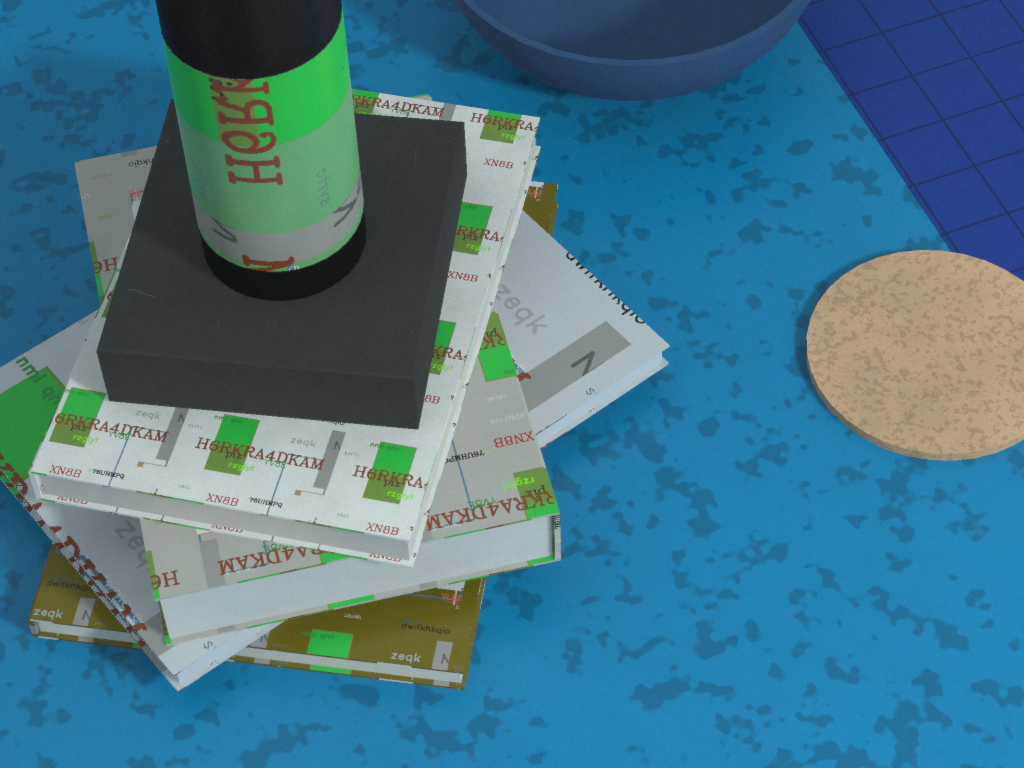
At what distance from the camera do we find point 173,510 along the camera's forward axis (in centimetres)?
80.1

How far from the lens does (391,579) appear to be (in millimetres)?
814

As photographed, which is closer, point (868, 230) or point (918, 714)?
point (918, 714)

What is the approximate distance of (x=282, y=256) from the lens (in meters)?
0.79

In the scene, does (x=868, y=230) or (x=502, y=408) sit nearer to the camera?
(x=502, y=408)

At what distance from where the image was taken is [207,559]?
79.6 centimetres

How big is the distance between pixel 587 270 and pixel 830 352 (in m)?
0.09

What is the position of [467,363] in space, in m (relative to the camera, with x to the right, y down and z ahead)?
(-0.015, -0.007, 0.835)

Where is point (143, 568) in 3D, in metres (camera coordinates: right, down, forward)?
(-0.123, 0.062, 0.828)

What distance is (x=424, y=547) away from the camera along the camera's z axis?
0.80 meters

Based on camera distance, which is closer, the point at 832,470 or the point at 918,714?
the point at 918,714

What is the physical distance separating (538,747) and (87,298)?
0.840ft

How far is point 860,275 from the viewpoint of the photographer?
3.023 ft

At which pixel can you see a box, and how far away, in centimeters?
[302, 342], 79.2 centimeters

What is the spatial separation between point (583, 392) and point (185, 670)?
0.17 m

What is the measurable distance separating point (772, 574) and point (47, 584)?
9.72 inches

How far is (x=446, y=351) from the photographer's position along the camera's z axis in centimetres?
82.4

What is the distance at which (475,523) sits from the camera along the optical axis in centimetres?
80.2
